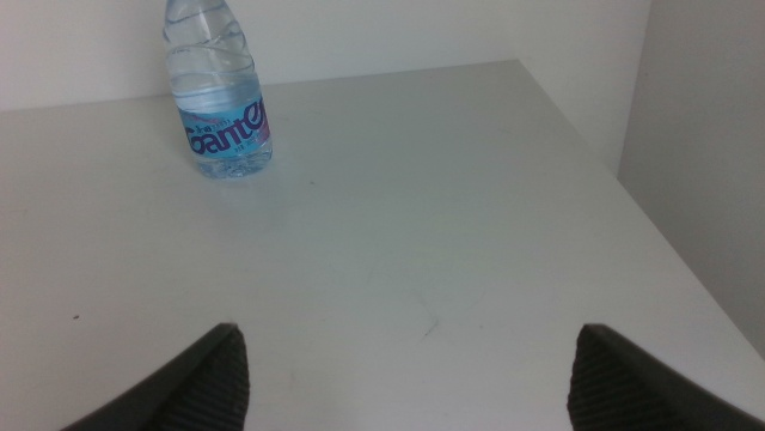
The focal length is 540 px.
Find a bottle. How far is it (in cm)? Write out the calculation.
Pixel: (210, 65)
Edges: (174, 95), (258, 76)
Size in pixels = sqrt((258 - 174)^2 + (95 - 76)^2) = 86 px
Physical size ≈ 6.7 cm
Distance = focal length * physical size / size in pixels = 540 * 6.7 / 86 = 42.1 cm
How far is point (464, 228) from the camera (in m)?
0.384
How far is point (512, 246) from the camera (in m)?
0.365
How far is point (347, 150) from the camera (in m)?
0.494
